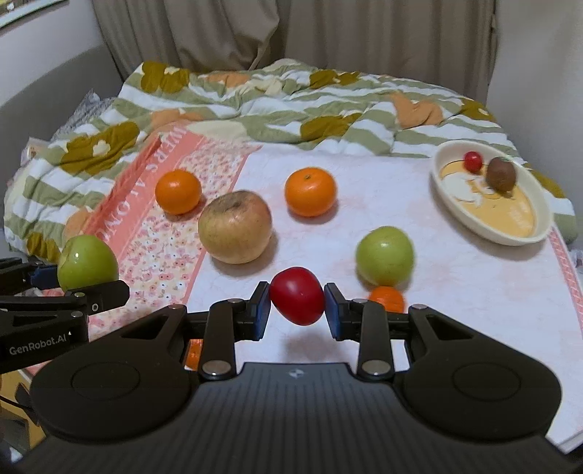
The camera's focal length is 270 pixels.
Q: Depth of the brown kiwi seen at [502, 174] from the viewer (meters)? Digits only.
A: 0.295
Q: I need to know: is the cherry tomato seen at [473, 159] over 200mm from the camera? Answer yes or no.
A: yes
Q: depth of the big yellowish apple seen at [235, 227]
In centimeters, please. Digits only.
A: 23.2
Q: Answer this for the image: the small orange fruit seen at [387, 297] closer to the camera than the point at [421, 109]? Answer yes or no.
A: yes
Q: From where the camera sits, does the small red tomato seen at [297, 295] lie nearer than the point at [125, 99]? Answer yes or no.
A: yes
